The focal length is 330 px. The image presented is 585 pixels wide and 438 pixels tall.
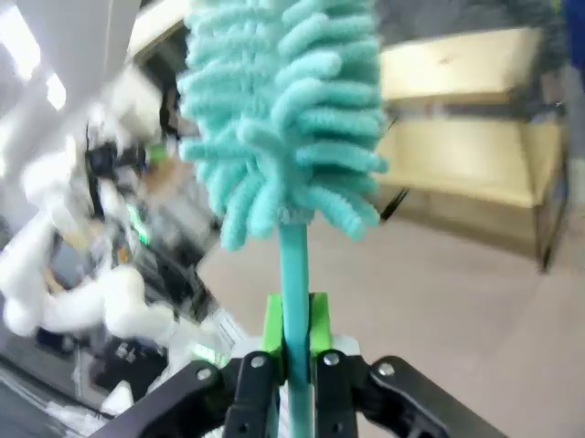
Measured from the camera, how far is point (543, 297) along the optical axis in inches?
16.08

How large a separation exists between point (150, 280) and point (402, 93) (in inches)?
99.60

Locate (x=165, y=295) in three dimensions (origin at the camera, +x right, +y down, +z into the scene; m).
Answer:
(-1.014, 0.566, 2.481)

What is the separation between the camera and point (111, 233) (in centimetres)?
283.4

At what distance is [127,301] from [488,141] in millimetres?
922

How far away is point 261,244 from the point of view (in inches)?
39.72

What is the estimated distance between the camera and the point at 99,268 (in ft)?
7.75

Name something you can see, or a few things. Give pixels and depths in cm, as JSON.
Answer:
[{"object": "teal duster", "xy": [284, 119], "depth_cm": 8.9}]

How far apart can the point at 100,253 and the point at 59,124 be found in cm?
375.9

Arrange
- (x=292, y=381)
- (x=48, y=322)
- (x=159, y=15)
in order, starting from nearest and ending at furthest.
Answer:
(x=292, y=381) → (x=48, y=322) → (x=159, y=15)

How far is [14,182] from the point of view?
14.659 ft

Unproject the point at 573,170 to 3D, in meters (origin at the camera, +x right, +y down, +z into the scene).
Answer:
(0.551, -0.107, 0.468)

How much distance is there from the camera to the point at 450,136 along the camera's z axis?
0.56m

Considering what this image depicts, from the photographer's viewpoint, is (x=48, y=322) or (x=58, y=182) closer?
(x=58, y=182)

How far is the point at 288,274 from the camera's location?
11.2cm

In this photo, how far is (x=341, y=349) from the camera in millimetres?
106

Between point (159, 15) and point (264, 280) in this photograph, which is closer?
point (264, 280)

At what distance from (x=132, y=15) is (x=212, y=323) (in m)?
3.75
